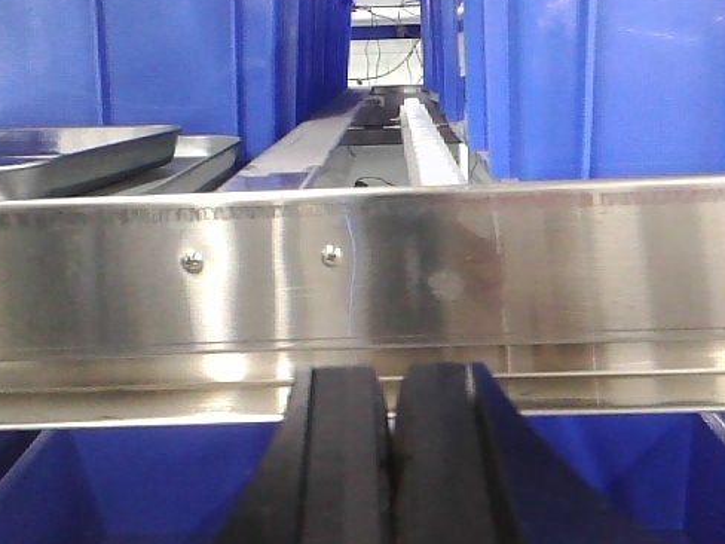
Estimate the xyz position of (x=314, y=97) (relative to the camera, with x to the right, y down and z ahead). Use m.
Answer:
(-0.049, -0.177, 0.737)

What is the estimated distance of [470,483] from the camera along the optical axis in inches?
3.39

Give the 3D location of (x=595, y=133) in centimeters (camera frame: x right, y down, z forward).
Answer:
(9.7, -5.8, 30.4)

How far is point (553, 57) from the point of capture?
0.299m

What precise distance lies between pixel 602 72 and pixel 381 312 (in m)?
0.134

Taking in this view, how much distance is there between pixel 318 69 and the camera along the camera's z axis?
0.759 meters

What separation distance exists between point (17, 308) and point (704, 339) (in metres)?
0.272

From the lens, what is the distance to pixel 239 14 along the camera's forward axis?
1.731 ft

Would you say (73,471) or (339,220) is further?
(73,471)

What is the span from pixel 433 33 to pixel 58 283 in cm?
71.8

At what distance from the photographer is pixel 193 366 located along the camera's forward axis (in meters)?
0.305

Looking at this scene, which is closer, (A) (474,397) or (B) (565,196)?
(A) (474,397)

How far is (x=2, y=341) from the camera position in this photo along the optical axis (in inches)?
11.93

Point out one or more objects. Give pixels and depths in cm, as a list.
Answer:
- steel rail (528, 269): 28.6 cm

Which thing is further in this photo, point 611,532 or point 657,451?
point 657,451

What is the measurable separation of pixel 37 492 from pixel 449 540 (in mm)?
855

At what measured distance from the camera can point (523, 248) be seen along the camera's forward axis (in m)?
0.283

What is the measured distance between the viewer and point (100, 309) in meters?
0.299
